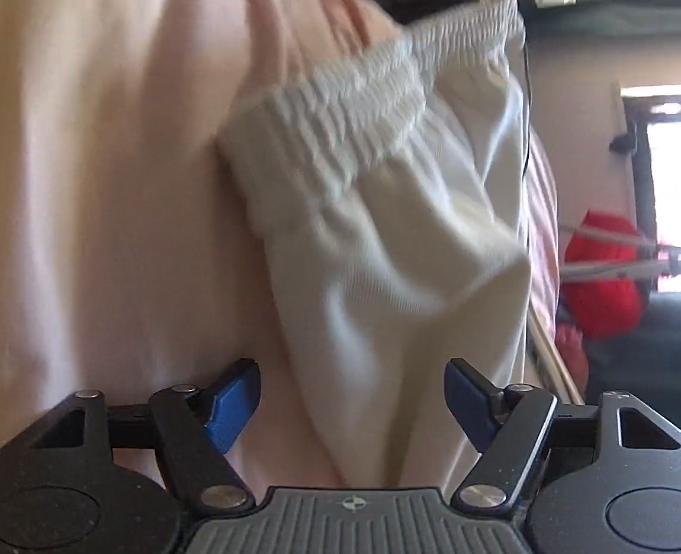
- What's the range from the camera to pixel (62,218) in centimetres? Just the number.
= 9.4
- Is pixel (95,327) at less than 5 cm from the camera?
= no
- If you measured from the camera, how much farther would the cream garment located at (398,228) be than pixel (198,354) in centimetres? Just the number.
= 4.8
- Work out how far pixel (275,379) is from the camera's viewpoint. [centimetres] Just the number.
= 16.4
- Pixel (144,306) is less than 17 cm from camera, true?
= yes
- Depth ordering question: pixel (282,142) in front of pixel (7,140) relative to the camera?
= no
